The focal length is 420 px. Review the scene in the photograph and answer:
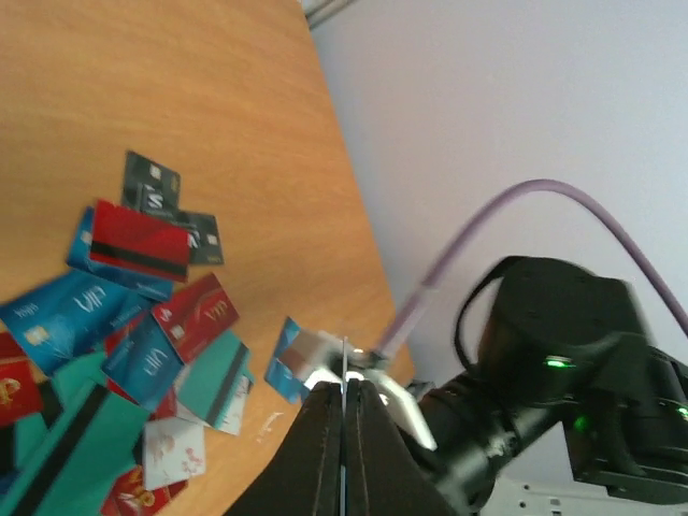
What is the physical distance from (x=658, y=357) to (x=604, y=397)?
63 mm

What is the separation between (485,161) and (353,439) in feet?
2.213

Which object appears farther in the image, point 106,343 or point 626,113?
point 626,113

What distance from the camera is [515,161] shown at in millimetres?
656

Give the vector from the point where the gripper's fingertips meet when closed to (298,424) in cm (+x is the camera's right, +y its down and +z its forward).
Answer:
(-0.8, -0.5, -2.4)

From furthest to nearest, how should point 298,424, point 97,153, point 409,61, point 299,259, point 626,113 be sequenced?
point 409,61 > point 626,113 > point 299,259 > point 97,153 > point 298,424

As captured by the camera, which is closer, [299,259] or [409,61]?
[299,259]

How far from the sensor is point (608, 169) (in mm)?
598

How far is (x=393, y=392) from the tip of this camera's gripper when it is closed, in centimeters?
11.9

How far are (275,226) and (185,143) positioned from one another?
5.62 inches

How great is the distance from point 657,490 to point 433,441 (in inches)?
4.69

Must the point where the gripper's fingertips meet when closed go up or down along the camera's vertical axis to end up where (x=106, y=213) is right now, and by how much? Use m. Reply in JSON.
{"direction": "up", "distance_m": 0.067}

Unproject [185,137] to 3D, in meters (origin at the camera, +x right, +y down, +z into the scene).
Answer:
(-0.160, -0.121, 0.432)

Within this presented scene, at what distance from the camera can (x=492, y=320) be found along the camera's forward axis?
0.212 metres

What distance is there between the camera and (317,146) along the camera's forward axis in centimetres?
66.4

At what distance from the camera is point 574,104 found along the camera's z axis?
61.0 cm

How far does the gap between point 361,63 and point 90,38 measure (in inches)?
19.57

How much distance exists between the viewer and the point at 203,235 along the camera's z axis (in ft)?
1.359

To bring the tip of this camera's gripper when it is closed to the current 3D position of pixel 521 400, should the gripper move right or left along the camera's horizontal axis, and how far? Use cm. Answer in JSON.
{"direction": "right", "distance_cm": 9.7}

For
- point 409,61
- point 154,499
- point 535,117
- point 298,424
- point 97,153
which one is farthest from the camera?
point 409,61

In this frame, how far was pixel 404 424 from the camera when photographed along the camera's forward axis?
217 mm

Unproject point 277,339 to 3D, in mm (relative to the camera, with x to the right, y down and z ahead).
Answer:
(-69, 93, 463)

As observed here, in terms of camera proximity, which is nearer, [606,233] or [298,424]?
[298,424]

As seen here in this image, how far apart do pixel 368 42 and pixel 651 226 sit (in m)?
0.542

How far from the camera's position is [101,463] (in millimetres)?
277

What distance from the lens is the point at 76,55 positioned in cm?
35.3

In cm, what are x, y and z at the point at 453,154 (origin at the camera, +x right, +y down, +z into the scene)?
(18.7, -16.7, 69.9)
